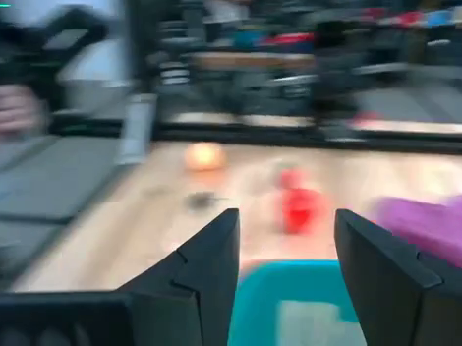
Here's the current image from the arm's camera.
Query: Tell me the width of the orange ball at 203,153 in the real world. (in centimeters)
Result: about 5.2 cm
